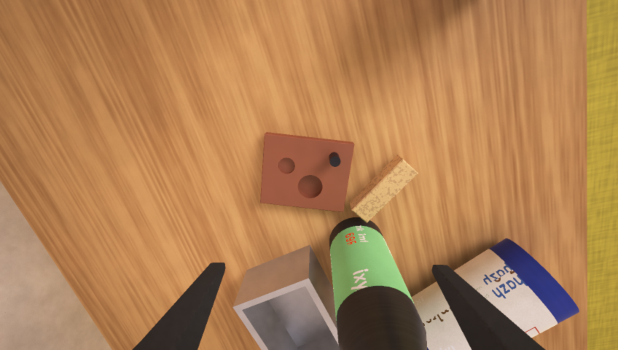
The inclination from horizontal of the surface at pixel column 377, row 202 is 0 degrees.
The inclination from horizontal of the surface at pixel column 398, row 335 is 72 degrees.
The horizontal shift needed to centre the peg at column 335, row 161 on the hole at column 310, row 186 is 1 inch.
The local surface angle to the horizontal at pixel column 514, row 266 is 69 degrees.
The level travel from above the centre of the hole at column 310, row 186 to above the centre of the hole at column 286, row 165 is 1 inch.
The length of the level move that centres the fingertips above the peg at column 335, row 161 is 1 inch.
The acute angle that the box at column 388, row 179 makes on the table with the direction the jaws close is 50 degrees.
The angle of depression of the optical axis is 73 degrees.
